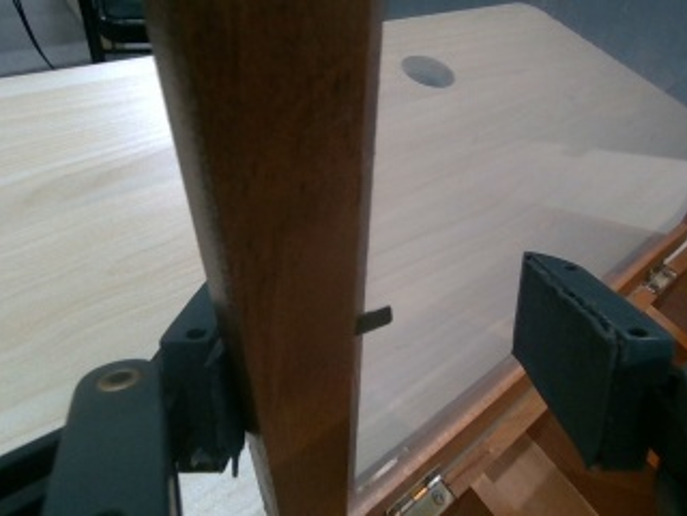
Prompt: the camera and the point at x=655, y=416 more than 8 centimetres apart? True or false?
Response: false

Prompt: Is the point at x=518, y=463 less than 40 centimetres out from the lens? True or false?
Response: true

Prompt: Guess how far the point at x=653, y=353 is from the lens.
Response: 6.2 centimetres

